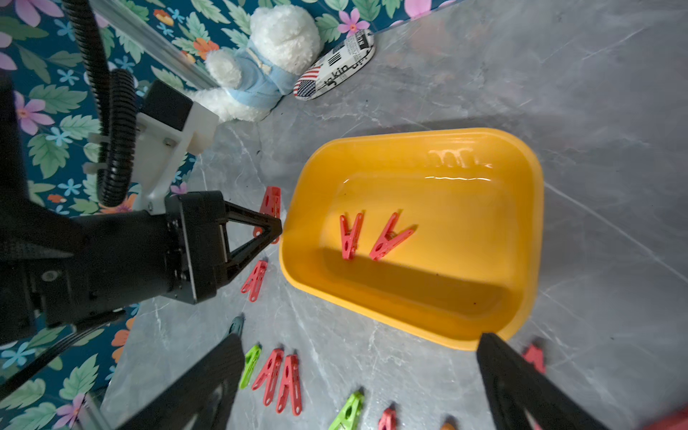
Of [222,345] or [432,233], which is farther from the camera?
[432,233]

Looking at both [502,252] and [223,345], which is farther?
[502,252]

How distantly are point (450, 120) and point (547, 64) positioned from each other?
0.350ft

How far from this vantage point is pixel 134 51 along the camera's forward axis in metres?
0.55

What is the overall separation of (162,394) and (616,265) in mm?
284

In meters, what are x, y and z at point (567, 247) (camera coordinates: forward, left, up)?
(0.204, -0.182, -0.030)

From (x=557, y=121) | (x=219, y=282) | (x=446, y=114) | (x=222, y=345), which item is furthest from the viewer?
(x=446, y=114)

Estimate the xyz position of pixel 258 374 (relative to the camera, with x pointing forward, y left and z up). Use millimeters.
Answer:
(317, 125, -203)

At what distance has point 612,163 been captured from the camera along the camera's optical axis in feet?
0.68

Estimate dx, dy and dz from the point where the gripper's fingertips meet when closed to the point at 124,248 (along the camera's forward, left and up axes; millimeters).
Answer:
(31, 121, 32)

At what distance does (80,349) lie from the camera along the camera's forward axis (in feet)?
1.67

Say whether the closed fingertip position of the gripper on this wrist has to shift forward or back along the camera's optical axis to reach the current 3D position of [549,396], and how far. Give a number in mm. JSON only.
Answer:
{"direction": "back", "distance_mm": 34}

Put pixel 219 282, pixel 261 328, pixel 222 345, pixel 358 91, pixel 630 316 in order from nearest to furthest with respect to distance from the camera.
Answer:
1. pixel 222 345
2. pixel 219 282
3. pixel 630 316
4. pixel 261 328
5. pixel 358 91

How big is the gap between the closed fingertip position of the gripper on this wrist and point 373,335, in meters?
0.18

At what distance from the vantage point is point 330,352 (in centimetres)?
27.8

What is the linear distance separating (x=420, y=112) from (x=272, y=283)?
30.6cm

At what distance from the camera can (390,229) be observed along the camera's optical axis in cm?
28.0

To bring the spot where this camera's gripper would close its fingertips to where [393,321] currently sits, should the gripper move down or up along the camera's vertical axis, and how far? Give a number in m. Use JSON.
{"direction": "down", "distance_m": 0.035}

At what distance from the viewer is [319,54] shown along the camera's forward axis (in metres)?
0.48

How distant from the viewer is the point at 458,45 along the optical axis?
0.32 metres

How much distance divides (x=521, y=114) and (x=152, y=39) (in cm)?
76.4

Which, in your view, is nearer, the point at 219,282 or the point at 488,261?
the point at 219,282

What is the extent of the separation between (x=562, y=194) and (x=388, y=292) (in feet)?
0.60

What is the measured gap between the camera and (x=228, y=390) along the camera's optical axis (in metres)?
0.09

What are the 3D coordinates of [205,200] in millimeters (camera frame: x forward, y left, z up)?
(152, 93, 6)

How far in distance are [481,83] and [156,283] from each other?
0.36m

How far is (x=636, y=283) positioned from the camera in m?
0.18
